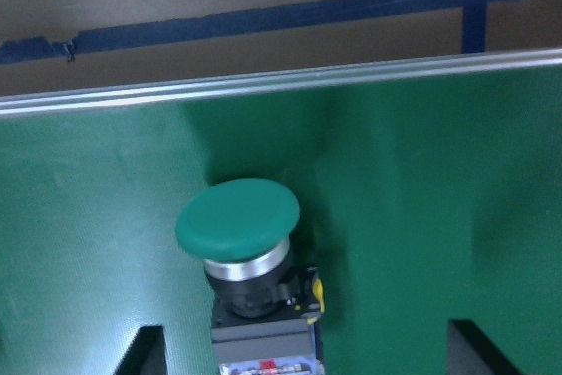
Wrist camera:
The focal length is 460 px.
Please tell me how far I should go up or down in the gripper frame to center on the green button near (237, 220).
4.2 cm up.
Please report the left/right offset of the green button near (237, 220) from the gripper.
Around 2.1 cm to the left.
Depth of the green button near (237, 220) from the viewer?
Its depth is about 14.3 cm.
